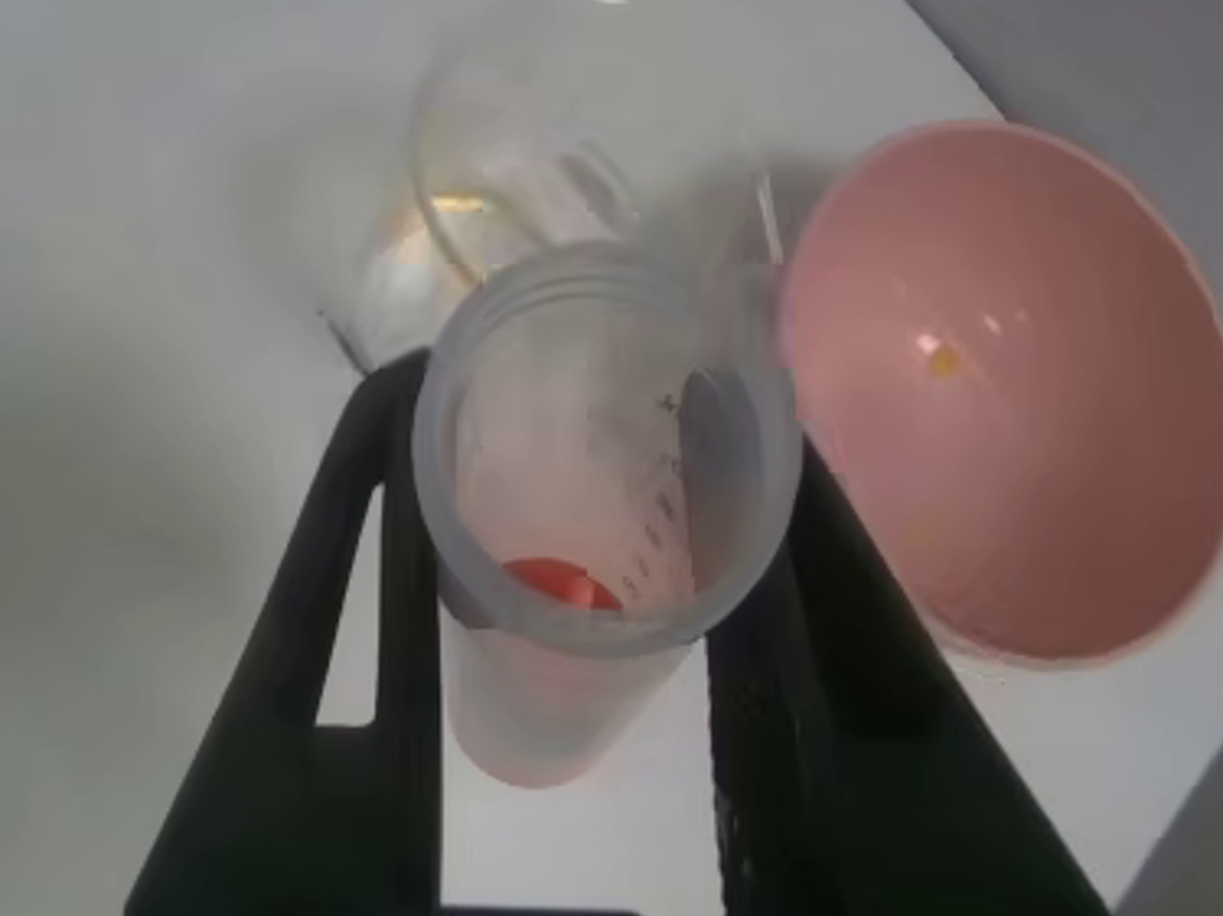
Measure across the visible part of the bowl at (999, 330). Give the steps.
True span: about 14.9 cm
Edges: (877, 147), (1169, 622)
Span in pixels = sqrt((1169 - 877)^2 + (622 - 147)^2) = 558 px
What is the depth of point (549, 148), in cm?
34.0
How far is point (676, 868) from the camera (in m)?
0.309
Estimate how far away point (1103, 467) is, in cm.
32.2
